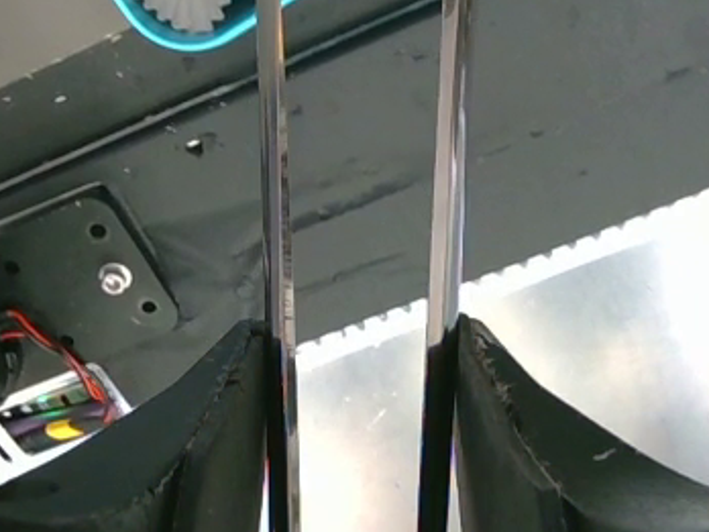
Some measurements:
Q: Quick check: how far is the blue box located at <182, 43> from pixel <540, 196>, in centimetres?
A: 16.3 cm
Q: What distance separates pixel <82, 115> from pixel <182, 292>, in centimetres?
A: 8.3 cm
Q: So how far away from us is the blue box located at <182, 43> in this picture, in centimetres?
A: 23.3 cm
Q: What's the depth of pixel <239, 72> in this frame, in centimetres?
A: 30.7 cm
